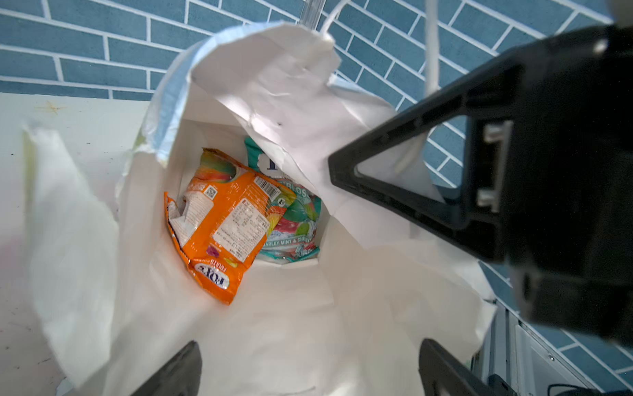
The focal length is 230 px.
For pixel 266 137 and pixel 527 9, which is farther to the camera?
pixel 527 9

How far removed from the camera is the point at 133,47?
0.421 metres

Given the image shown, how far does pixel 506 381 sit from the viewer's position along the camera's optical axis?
0.357 meters

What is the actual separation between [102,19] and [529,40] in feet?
2.276

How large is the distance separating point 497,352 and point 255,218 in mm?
464

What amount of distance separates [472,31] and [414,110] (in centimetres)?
51.0

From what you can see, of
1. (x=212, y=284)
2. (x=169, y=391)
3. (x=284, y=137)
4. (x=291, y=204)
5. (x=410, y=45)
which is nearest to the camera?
(x=169, y=391)

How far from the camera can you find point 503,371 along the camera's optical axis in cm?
36.7

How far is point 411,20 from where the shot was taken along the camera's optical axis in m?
0.505

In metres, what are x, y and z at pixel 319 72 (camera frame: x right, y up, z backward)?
(0.001, 0.052, -0.107)

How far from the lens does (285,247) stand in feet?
0.982

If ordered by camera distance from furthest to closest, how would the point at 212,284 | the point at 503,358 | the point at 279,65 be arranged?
the point at 503,358 > the point at 212,284 > the point at 279,65

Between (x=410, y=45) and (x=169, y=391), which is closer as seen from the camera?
(x=169, y=391)

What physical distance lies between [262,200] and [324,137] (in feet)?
0.517

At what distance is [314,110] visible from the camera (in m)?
0.118

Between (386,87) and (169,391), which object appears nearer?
(169,391)

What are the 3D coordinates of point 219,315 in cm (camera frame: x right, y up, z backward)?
(-10.1, -11.3, -22.9)

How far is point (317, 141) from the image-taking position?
0.409 ft

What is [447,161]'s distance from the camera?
0.519 meters

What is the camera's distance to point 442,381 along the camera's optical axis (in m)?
0.073

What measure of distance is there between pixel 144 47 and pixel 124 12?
0.173 ft

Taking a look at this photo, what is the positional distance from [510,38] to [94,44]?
2.288 ft

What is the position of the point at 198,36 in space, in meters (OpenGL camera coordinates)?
(-0.245, 0.311, -0.490)
